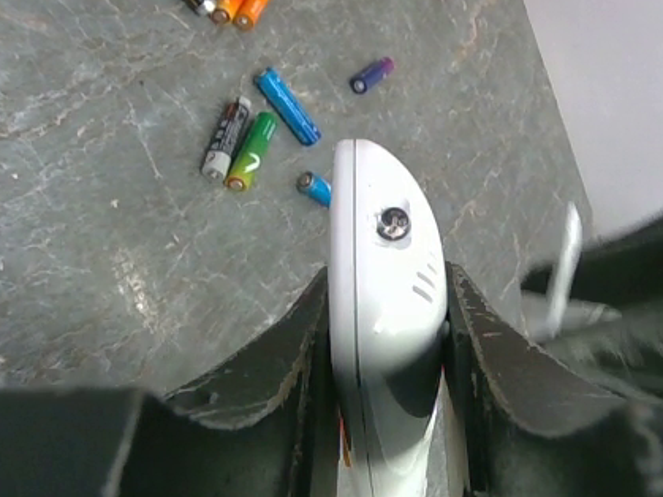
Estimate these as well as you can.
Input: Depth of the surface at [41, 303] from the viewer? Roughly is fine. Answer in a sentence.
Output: The z-distance from the camera to the surface at [41, 303] is 205 millimetres.
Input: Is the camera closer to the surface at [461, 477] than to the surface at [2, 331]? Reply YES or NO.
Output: YES
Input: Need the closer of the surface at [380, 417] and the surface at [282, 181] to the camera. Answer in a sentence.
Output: In this photo, of the surface at [380, 417] and the surface at [282, 181], the one closer to the camera is the surface at [380, 417].
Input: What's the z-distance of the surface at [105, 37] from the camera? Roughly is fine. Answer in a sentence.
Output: The camera sees the surface at [105, 37] at a depth of 241 millimetres.
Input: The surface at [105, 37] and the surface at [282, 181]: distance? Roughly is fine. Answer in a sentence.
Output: The Euclidean distance from the surface at [105, 37] to the surface at [282, 181] measures 99 millimetres.
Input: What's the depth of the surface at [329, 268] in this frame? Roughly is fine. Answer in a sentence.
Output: In this image, the depth of the surface at [329, 268] is roughly 100 millimetres.
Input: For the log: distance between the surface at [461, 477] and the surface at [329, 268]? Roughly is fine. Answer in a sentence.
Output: The 3D distance between the surface at [461, 477] and the surface at [329, 268] comes to 42 millimetres.
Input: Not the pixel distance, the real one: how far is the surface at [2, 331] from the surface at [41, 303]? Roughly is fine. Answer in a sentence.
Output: The distance from the surface at [2, 331] to the surface at [41, 303] is 14 millimetres.
